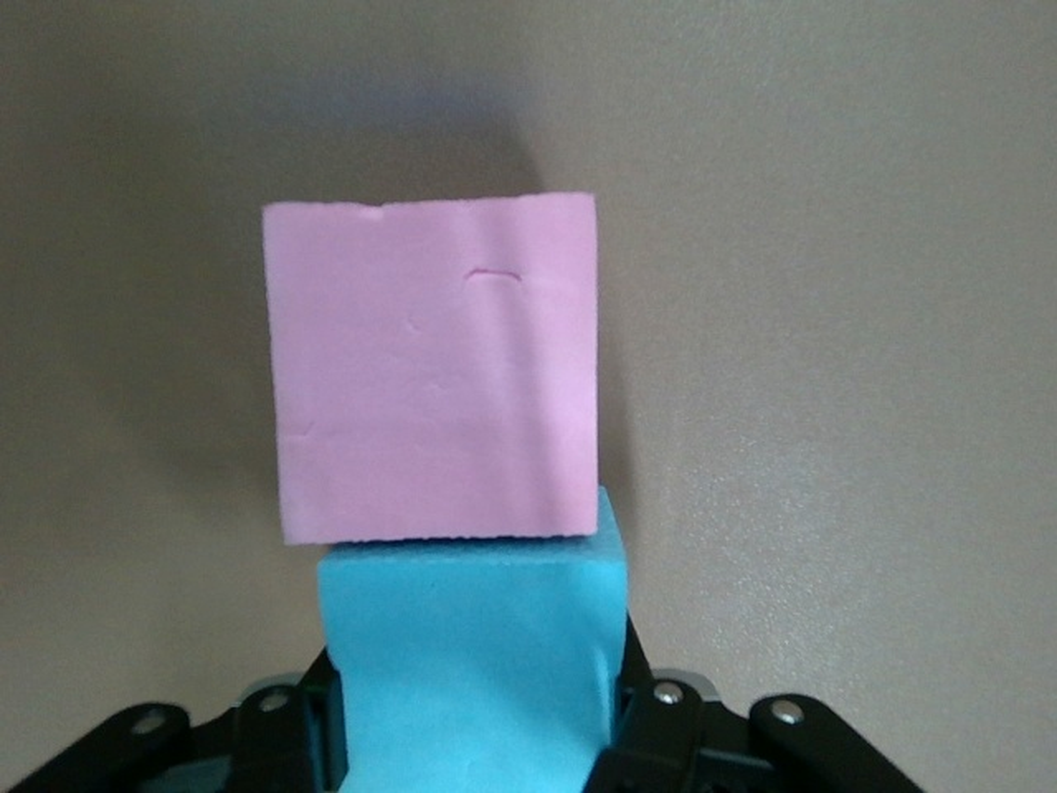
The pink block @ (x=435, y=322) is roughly 5.8 cm across.
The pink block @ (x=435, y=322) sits 11.5 cm from the camera.
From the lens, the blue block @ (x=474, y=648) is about 11.9 cm away.
